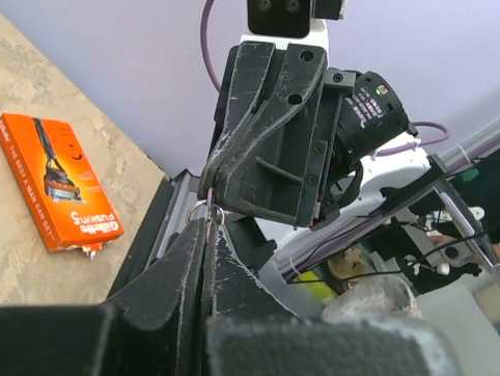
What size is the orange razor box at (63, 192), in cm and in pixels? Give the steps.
True size ≈ 19.0 cm
Opposite edges: (28, 116), (92, 255)
Apparent size = √((92 − 28)² + (255 − 116)²) = 153 px
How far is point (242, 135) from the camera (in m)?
0.18
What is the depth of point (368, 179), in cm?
44.1
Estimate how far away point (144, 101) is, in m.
0.73
